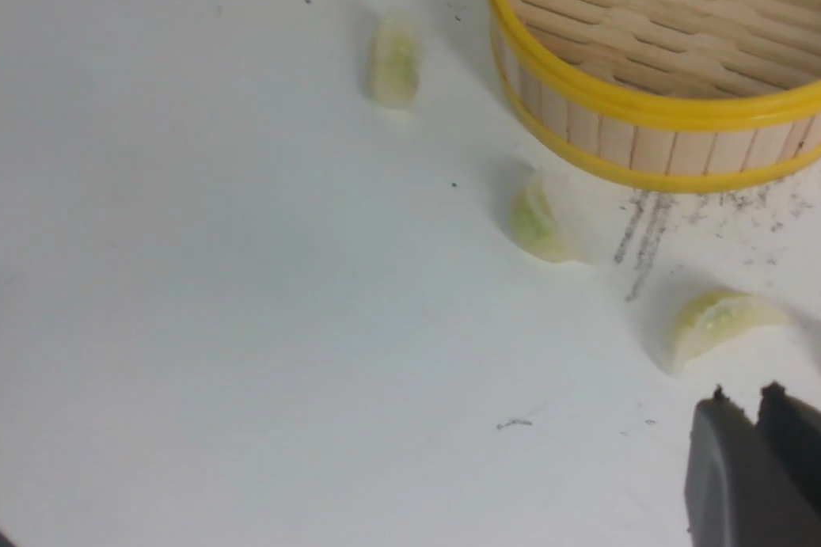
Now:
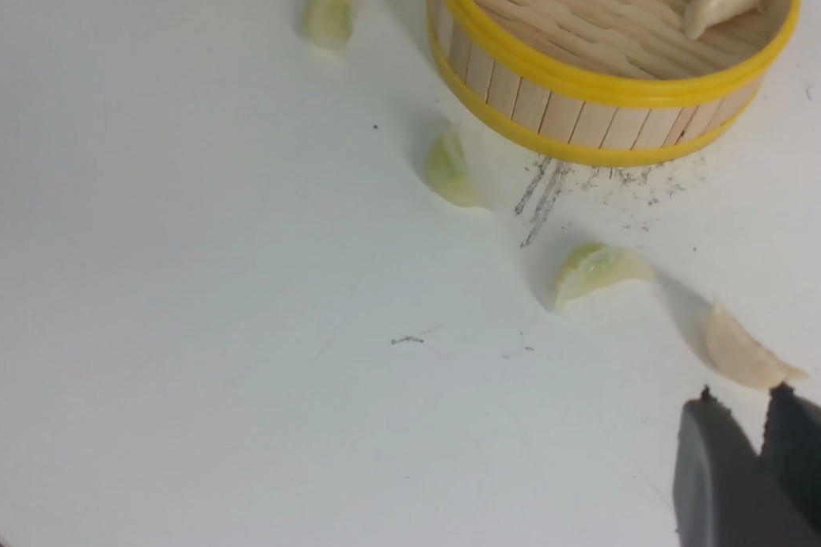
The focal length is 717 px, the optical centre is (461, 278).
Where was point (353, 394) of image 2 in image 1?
[460, 492]
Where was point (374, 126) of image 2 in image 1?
[451, 185]
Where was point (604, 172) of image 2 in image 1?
[713, 198]
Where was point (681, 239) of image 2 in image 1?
[815, 267]
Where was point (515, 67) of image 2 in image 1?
[592, 105]
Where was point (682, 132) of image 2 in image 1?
[799, 143]
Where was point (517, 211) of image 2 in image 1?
[617, 259]
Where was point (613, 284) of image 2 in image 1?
[739, 332]
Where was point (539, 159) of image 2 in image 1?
[636, 194]
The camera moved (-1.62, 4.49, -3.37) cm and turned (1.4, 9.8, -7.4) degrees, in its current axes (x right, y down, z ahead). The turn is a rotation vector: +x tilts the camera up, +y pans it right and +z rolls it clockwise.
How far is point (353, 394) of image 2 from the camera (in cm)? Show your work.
Same point in image 1: (460, 492)
Lens distortion: small
With the camera's turn undone = (460, 492) rotated by (-1.4, -9.8, 7.4) degrees = (306, 505)
Shift in y = 505 - 394 = 111 px
Pixels from centre = 505 - 278 = 227 px
Depth = (focal length * move down - pixels from centre * move ahead) / shift = (717 * 4.49 - 227 * (-3.37)) / 111 = (3219.33 - (-764.99)) / 111 = 3984.32 / 111 = 35.9 cm
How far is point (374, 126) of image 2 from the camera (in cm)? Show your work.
Same point in image 1: (451, 185)
Lens distortion: small
With the camera's turn undone = (451, 185) rotated by (-1.4, -9.8, 7.4) degrees = (339, 193)
Shift in y = 193 - 126 = 67 px
Pixels from centre = 193 - 278 = -85 px
Depth = (focal length * move down - pixels from centre * move ahead) / shift = (717 * 4.49 - (-85) * (-3.37)) / 67 = (3219.33 - 286.45) / 67 = 2932.88 / 67 = 43.8 cm
